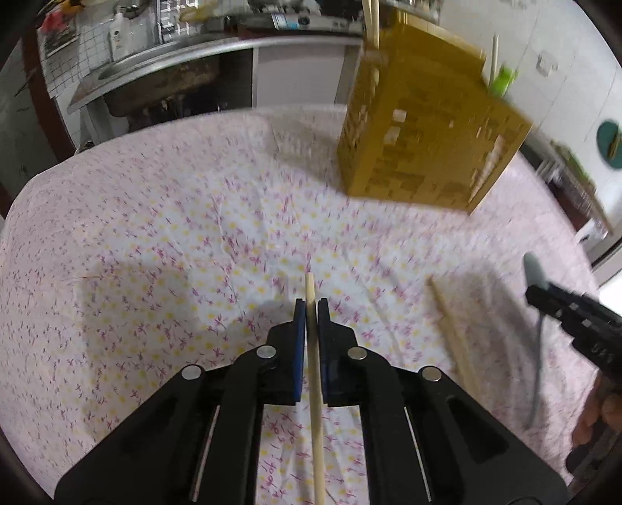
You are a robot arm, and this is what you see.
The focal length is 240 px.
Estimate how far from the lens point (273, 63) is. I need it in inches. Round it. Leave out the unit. 28
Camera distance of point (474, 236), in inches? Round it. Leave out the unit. 8
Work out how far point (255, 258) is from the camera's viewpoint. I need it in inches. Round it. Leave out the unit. 6
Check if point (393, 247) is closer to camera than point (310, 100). yep
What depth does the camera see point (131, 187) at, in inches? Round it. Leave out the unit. 7
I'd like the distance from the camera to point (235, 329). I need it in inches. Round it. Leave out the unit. 5
